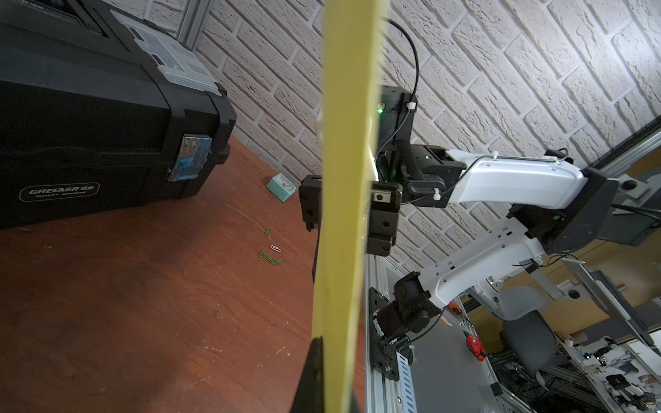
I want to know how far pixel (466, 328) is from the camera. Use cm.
85.5 centimetres or so.
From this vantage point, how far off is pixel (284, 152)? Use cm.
69.8 centimetres or so.
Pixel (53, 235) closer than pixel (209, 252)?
Yes
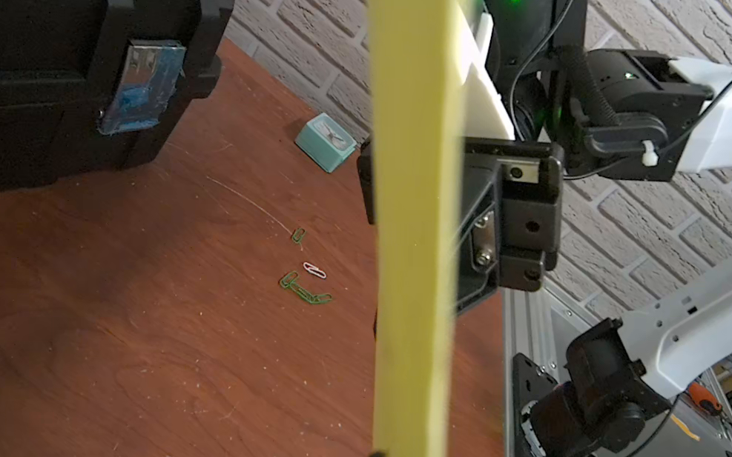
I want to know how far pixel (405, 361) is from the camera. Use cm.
6.6 centimetres or so.
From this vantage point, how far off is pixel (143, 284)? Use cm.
38.6 centimetres or so.
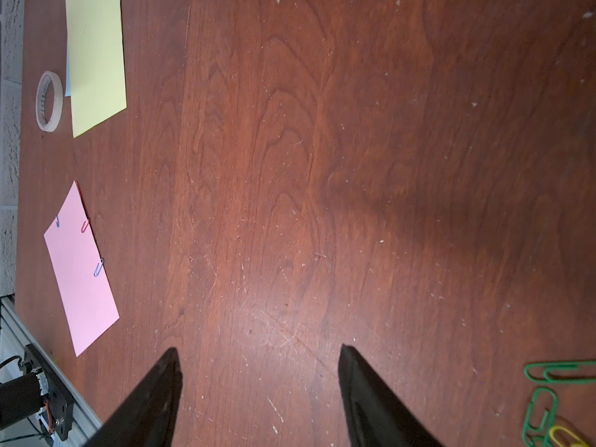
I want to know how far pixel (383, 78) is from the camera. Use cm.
16.1 centimetres or so.
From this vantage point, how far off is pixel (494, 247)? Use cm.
14.3 centimetres or so.
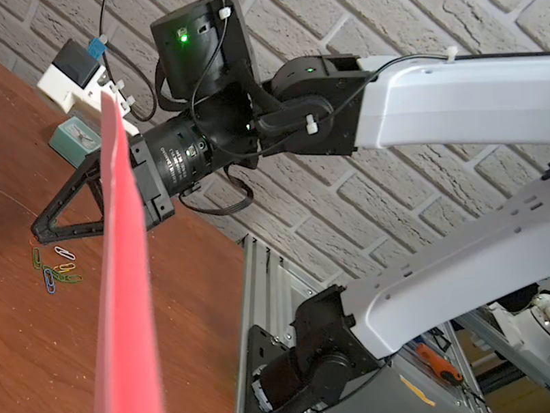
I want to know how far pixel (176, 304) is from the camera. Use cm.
56.1 centimetres or so.
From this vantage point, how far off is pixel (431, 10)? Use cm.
68.1 centimetres or so.
